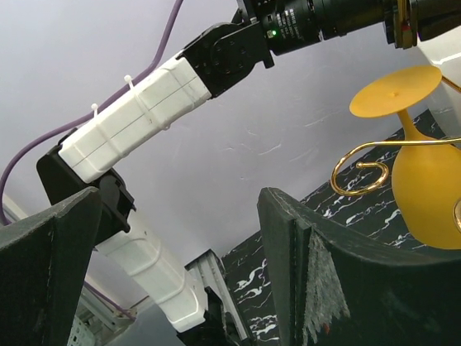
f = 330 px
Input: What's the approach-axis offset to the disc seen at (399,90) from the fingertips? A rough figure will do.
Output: About 14 centimeters, forward only.
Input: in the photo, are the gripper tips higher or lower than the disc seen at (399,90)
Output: The gripper tips are lower in the photo.
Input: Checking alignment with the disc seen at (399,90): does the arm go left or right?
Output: From what I can see, right.
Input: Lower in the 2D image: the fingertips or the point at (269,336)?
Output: The point at (269,336) is lower in the 2D image.
